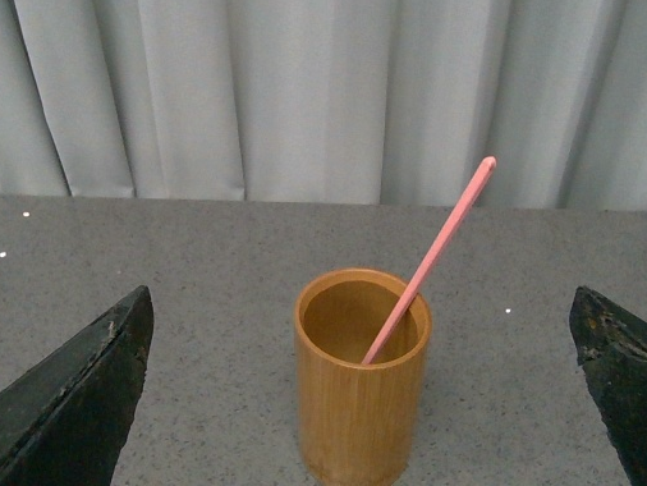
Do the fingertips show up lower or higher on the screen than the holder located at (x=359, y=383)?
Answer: higher
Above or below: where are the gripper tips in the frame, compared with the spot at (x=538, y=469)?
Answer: above
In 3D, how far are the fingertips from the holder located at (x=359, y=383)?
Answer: 7.9 in
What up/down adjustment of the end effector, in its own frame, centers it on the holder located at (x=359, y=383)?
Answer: 6.5 in down
